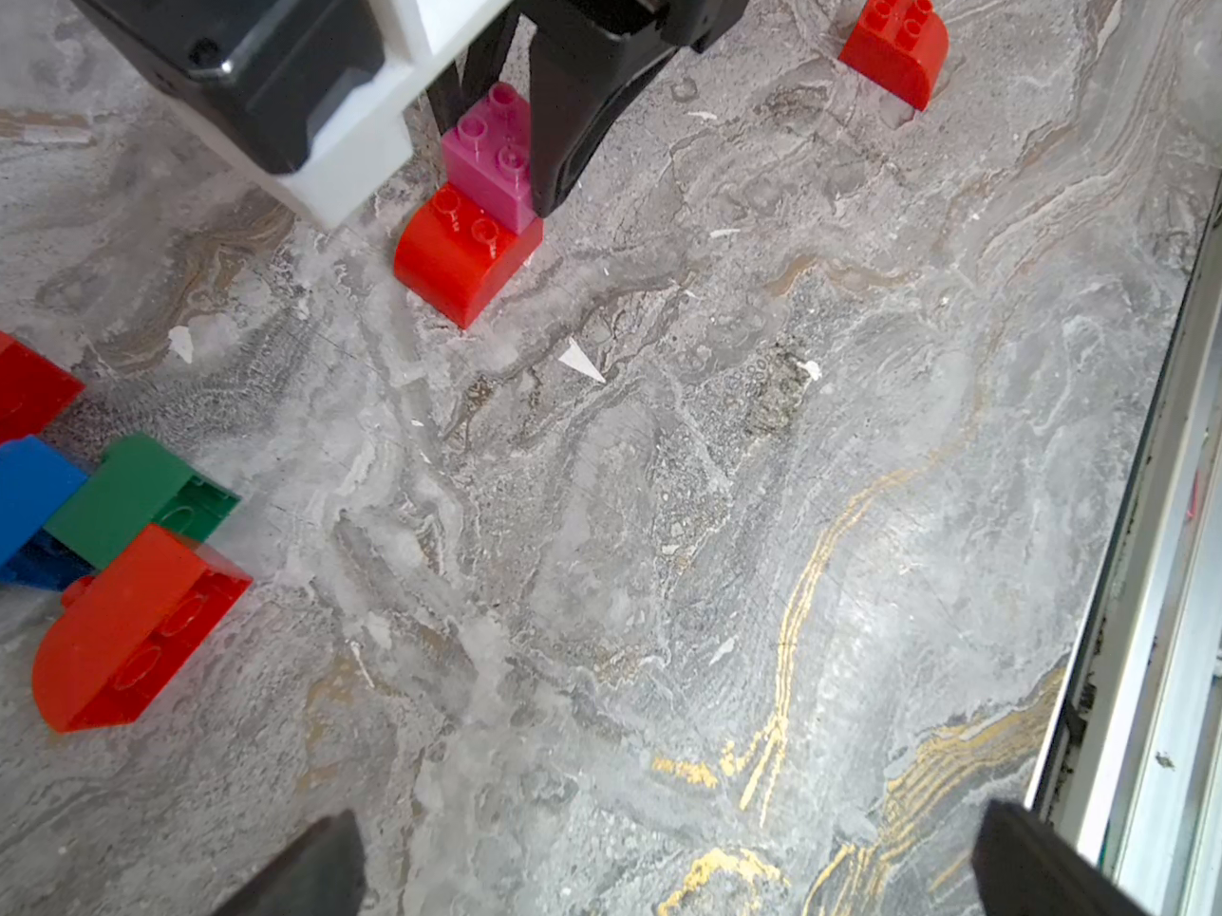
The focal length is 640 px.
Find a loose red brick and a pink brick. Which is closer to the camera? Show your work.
Loose red brick: at (893, 41), depth ~ 28.8 cm
Pink brick: at (489, 155), depth ~ 20.0 cm
Depths: 20.0 < 28.8
Closer: pink brick
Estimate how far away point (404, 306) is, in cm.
22.9
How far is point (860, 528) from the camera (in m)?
0.245
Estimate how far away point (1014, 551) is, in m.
0.256
